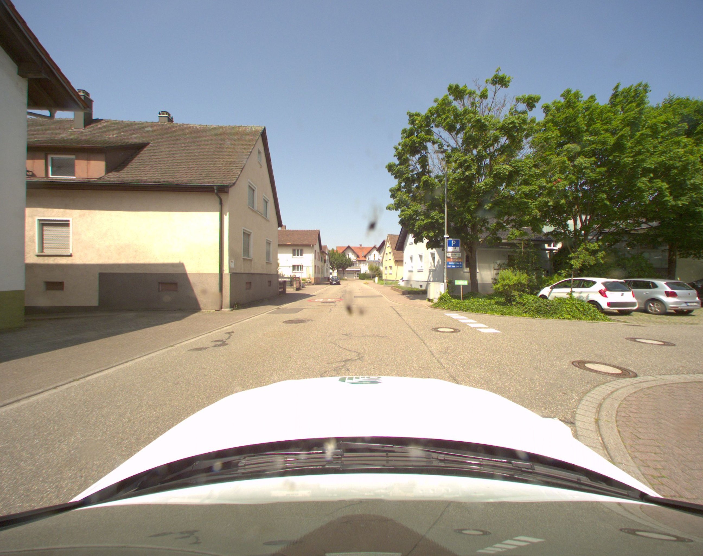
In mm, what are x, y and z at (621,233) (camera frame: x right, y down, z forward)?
(19587, -3123, 19449)

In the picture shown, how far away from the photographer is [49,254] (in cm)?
1116

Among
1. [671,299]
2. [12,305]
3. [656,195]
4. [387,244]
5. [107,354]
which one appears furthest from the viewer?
[387,244]

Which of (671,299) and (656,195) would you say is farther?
(656,195)

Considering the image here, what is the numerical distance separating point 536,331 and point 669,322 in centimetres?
651

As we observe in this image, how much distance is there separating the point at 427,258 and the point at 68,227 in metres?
21.9

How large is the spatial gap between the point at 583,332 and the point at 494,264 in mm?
14708

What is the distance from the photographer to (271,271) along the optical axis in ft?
59.3

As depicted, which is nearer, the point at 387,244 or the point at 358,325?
the point at 358,325

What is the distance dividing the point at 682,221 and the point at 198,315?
23.8 m

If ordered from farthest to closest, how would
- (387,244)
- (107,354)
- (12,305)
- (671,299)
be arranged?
(387,244) > (671,299) > (12,305) > (107,354)

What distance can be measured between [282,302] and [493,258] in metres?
16.3

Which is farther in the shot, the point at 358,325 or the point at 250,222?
the point at 250,222

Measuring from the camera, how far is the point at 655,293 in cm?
1083

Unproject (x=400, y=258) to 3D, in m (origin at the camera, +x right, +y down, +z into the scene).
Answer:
(8.14, -3.31, 48.70)

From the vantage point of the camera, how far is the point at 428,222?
1328cm

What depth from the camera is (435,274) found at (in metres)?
21.5

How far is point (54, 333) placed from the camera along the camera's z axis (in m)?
6.84

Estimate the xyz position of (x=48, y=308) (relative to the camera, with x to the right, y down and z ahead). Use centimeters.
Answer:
(-1309, 136, 1119)

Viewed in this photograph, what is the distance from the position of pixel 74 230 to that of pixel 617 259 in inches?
1084

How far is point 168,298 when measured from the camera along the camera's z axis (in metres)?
11.5

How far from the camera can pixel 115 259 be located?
11.4 metres

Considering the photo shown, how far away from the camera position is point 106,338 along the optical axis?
642cm
